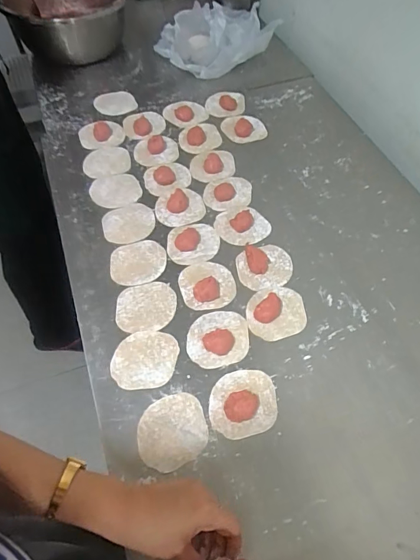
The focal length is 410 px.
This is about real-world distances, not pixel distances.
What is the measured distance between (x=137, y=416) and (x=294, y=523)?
21.3 cm

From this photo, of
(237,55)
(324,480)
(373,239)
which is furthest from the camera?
(237,55)

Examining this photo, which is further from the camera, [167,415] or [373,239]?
[373,239]

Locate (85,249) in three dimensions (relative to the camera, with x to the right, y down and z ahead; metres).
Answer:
(-0.200, -0.049, 0.659)

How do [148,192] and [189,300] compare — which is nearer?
[189,300]

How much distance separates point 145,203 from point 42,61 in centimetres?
68.8

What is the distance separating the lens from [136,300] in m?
0.600

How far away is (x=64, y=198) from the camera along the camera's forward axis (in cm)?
72.1

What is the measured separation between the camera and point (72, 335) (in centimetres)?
129.0

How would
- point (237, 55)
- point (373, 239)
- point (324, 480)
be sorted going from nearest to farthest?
point (324, 480) → point (373, 239) → point (237, 55)

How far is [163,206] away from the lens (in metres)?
0.701

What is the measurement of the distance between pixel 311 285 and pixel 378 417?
0.201m

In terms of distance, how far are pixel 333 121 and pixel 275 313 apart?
1.508 feet

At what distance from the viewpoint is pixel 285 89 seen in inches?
33.98

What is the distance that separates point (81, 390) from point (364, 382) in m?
1.054

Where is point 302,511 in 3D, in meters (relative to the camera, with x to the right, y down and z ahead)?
(0.101, 0.253, 0.447)

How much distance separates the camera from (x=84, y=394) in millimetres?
1331

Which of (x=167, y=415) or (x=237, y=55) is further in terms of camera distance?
(x=237, y=55)

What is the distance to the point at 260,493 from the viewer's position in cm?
45.9

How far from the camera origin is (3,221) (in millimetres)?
1062

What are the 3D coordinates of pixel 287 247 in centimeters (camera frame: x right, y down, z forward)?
(12.5, -5.2, 64.8)

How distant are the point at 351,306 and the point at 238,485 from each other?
11.30 inches

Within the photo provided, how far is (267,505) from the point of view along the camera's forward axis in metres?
0.451
